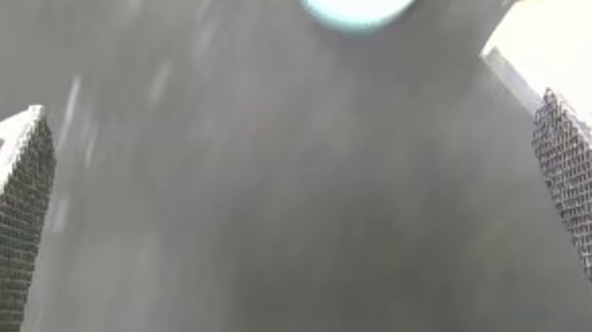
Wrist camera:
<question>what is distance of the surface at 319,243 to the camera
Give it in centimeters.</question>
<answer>around 29.6 cm</answer>
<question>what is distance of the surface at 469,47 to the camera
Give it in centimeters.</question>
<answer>around 36.3 cm</answer>
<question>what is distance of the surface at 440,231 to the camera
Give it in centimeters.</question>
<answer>around 30.8 cm</answer>
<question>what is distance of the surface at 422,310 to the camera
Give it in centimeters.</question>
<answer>around 29.0 cm</answer>
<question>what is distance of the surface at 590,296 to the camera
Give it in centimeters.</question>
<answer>around 30.5 cm</answer>
